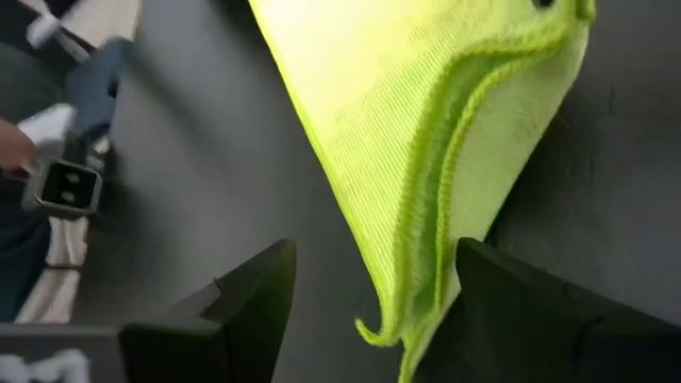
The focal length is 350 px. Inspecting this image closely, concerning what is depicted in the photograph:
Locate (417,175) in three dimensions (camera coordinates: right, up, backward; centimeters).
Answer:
(2.4, 0.6, -11.3)

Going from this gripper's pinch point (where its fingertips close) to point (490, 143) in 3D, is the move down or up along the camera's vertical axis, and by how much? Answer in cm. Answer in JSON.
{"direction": "up", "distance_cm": 3.6}

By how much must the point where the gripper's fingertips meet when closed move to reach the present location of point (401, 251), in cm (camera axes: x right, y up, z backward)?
(1.0, -0.1, -1.0)

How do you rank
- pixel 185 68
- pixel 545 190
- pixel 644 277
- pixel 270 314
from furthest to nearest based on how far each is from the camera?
pixel 185 68
pixel 545 190
pixel 644 277
pixel 270 314

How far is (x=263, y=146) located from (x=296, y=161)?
0.033 meters

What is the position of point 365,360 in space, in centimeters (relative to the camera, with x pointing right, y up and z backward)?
(1.0, -7.3, -15.2)

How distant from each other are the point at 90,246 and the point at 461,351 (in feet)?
1.024

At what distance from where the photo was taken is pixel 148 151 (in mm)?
301

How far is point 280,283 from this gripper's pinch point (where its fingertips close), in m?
0.035

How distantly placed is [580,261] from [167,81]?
352mm

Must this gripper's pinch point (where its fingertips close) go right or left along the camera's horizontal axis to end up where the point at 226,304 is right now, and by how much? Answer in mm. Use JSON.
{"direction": "left", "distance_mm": 32}

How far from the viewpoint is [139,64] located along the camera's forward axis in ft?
1.218

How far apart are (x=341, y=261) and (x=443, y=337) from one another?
5.9cm

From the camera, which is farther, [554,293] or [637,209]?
[637,209]

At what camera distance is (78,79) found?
1425mm

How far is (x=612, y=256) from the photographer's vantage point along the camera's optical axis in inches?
4.74

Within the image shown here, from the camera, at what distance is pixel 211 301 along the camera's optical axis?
2.55 inches

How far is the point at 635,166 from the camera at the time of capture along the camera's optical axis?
0.126 metres

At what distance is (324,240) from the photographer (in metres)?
0.182

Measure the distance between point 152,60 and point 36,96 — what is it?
1452 mm

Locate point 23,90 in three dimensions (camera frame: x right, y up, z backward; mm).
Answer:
(-1246, 404, -1327)

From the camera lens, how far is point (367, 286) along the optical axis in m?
0.162

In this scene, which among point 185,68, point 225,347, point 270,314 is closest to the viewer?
point 225,347

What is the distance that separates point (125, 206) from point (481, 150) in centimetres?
29.2

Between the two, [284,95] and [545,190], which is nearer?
[545,190]

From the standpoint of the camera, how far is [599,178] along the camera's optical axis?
0.130 meters

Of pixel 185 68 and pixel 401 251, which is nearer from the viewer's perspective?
pixel 401 251
